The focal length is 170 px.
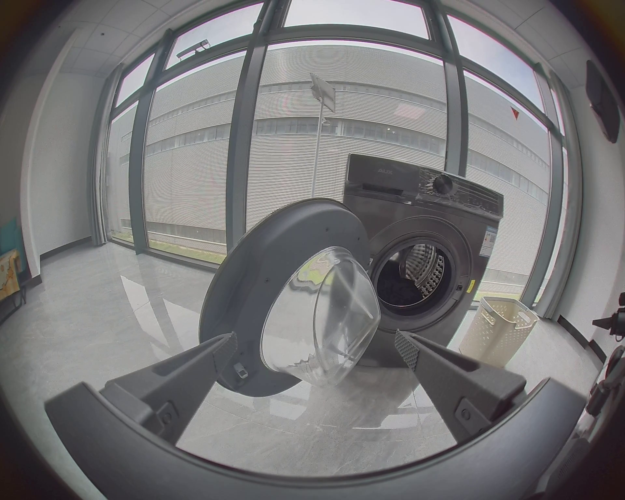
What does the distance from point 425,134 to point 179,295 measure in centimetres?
203.0

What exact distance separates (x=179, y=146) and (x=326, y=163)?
4.463ft

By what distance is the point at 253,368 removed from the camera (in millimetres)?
233

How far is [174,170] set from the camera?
3.987 feet

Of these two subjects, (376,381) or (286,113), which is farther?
(286,113)

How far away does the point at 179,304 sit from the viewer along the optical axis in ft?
2.943

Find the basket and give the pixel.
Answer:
[498,328]

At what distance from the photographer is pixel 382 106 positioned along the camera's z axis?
2.837 ft

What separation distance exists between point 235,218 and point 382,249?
101.1cm

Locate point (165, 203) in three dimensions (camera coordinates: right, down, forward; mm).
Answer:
(-1457, -466, 1330)

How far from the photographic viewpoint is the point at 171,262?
4.641ft

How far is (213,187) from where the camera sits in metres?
1.212

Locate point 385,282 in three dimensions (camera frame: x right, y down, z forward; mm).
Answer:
(316, 139, 679)

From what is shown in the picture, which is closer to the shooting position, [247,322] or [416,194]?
[247,322]

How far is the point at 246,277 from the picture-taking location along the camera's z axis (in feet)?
0.644

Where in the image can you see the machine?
(423,261)

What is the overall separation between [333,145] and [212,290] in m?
1.137

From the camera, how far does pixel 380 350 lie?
2.033 feet

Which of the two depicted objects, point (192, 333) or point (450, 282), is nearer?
point (450, 282)
